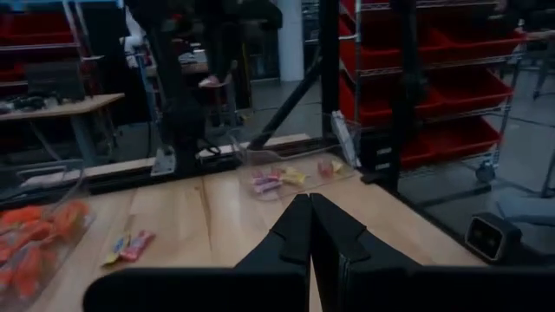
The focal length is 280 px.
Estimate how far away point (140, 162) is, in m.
0.76
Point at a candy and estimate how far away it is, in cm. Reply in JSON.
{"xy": [132, 252], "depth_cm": 40.6}
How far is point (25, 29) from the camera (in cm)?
268.1
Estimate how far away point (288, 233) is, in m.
0.07
